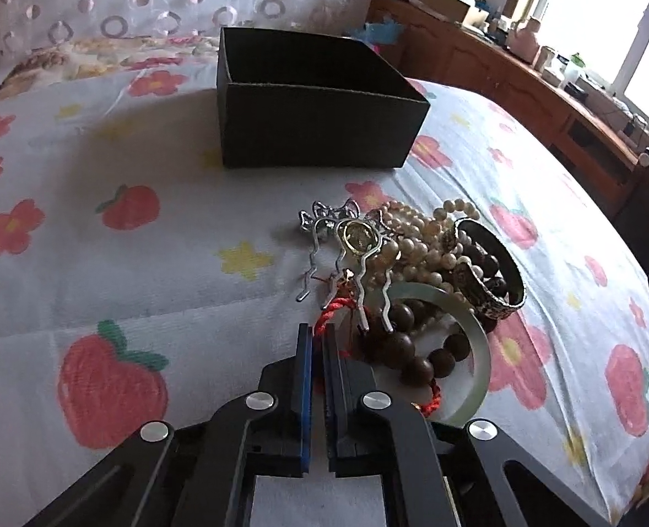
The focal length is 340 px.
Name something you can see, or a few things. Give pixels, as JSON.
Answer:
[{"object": "red cord bracelet", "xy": [330, 311]}]

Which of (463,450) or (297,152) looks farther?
(297,152)

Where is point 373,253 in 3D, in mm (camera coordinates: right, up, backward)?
(24, 5, -161)

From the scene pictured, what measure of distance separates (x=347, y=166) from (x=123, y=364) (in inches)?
7.10

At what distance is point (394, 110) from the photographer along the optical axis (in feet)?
0.626

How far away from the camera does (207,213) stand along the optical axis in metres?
0.171

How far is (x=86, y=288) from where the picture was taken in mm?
127

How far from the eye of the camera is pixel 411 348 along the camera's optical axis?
0.428 feet

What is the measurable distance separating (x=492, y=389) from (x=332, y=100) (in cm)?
17.5

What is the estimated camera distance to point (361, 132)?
199 millimetres

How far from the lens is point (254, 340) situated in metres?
0.136

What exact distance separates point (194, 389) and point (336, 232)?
0.102 m

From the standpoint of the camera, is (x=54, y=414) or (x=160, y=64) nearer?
(x=54, y=414)

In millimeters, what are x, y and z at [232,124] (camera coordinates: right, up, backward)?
(-50, 75, -168)

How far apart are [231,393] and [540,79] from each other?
154.6cm

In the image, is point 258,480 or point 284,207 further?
point 284,207

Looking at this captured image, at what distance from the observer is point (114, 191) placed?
0.540 feet

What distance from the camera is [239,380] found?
0.124 metres
